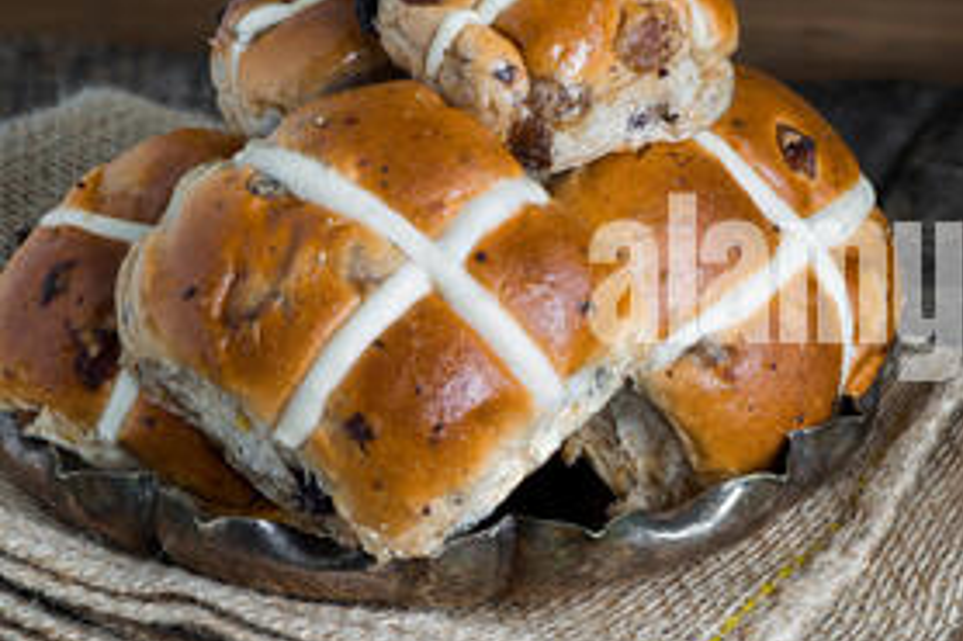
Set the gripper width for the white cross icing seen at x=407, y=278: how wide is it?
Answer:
74 millimeters
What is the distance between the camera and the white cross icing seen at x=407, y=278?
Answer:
523 millimeters
